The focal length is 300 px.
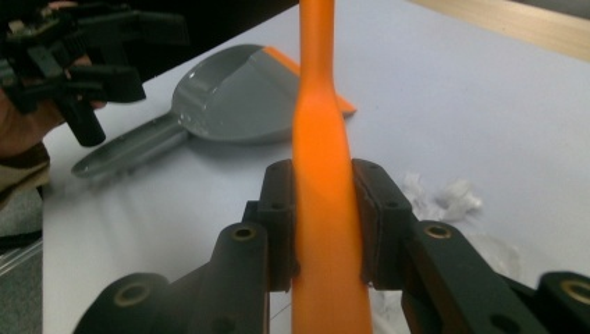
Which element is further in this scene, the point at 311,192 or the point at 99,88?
the point at 99,88

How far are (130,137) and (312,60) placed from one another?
0.248 meters

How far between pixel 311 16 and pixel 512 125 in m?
0.233

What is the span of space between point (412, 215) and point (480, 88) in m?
0.267

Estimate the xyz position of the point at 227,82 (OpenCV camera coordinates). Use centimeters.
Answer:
(-8.2, -10.3, 37.1)

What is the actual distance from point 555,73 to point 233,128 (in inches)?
12.15

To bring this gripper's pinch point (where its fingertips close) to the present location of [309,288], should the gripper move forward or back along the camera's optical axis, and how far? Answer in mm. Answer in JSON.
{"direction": "back", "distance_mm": 35}

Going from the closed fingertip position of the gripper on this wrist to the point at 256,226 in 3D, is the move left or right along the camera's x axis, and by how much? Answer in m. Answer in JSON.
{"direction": "left", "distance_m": 0.018}

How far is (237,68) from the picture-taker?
38.4 cm

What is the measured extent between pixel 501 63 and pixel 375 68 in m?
0.122

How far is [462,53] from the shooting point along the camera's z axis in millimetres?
318

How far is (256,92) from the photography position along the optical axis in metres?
0.347

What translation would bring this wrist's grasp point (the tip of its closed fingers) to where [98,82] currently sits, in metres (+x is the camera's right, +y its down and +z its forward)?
(-0.129, -0.058, 0.072)

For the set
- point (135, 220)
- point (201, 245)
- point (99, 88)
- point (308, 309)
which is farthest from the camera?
point (135, 220)

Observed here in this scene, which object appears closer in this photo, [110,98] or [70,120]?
[110,98]

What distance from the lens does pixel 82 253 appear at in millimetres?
260

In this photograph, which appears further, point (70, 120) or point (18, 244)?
point (18, 244)

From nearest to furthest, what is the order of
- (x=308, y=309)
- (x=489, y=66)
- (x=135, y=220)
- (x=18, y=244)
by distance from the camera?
(x=308, y=309) < (x=135, y=220) < (x=489, y=66) < (x=18, y=244)

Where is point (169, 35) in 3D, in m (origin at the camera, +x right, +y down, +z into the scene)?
(-0.107, -0.111, 0.256)

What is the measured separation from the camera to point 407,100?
0.292 metres

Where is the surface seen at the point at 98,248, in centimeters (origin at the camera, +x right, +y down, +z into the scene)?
(-17.0, 7.1, 26.0)

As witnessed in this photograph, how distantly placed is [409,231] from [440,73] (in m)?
0.286

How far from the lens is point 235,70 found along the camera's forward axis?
1.256 ft

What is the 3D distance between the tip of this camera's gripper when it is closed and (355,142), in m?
0.171

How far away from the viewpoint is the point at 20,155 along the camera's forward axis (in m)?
0.262

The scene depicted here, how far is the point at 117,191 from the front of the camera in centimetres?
29.9

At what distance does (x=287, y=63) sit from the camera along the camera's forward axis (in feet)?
1.206
